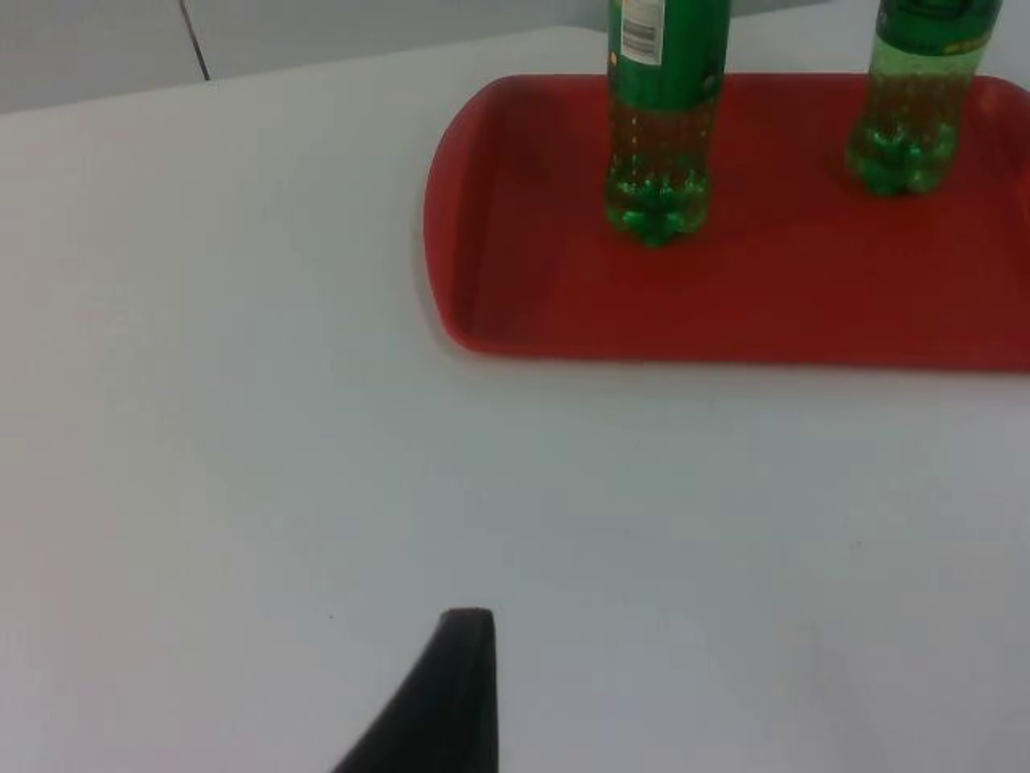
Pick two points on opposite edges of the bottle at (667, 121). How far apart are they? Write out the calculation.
Actual size: about 5.5 cm
Endpoints: (610, 120), (713, 123)
Apparent size = sqrt((713 - 610)^2 + (123 - 120)^2) = 103 px
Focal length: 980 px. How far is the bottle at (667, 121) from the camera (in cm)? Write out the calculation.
Depth = focal length * actual size / apparent size = 980 * 5.5 / 103 = 52.3 cm
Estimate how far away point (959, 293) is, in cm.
54.1
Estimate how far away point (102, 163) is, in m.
0.66
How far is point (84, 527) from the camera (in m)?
0.47
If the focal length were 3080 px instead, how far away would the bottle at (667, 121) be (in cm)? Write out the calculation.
Depth = focal length * actual size / apparent size = 3080 * 5.5 / 103 = 164.5 cm
